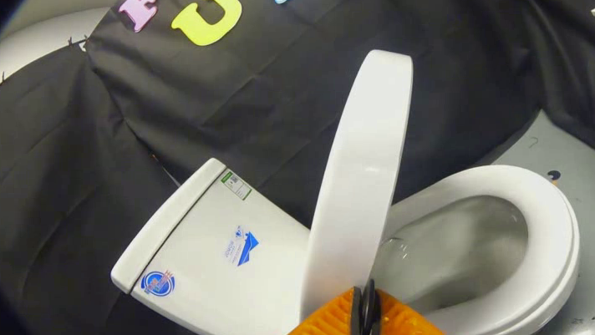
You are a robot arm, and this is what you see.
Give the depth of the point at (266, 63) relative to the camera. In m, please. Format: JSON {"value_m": 0.983}
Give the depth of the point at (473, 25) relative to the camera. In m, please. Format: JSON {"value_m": 0.762}
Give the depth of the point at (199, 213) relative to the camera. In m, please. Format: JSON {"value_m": 0.439}
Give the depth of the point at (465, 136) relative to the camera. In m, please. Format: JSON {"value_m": 0.937}
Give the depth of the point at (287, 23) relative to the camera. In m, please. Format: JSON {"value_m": 0.915}
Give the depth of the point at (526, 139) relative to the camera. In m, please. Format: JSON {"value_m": 0.778}
